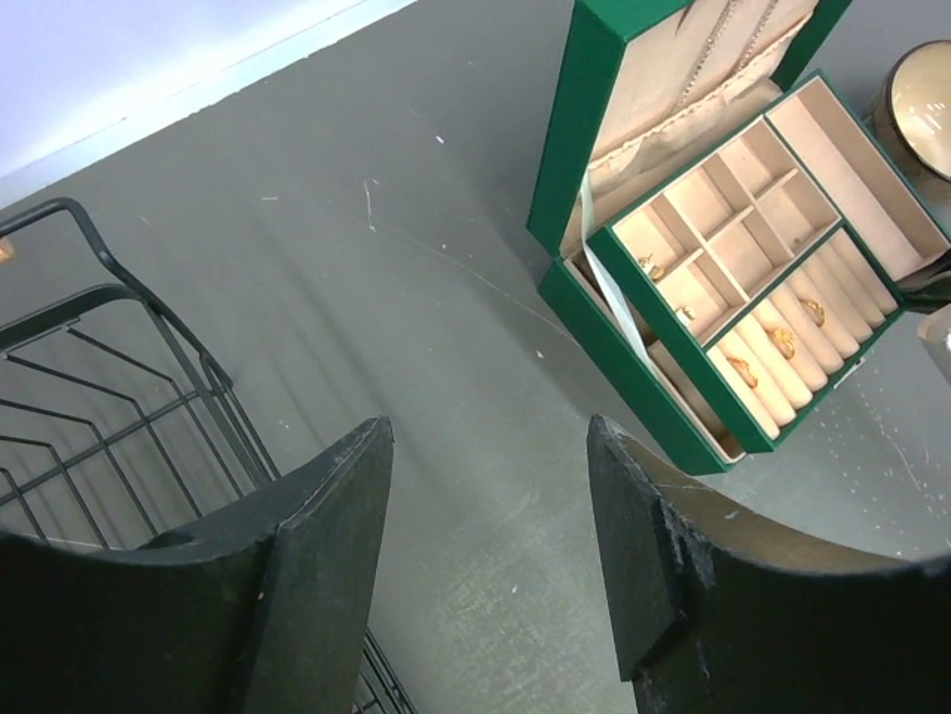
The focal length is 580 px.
the box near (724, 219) lateral displacement from the jaws - 5.8 inches to the right
the box camera depth - 14.2 inches
